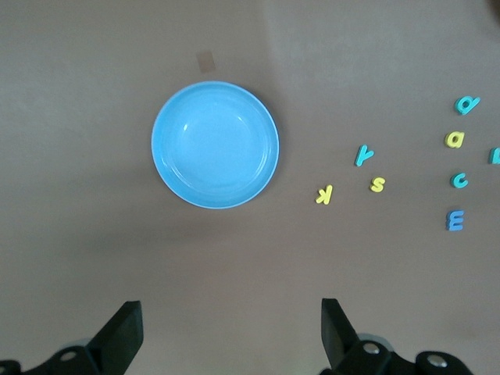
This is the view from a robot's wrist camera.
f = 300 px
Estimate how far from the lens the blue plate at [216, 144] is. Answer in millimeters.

Approximately 487 mm.

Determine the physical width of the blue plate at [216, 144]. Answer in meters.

Best guess: 0.196 m.

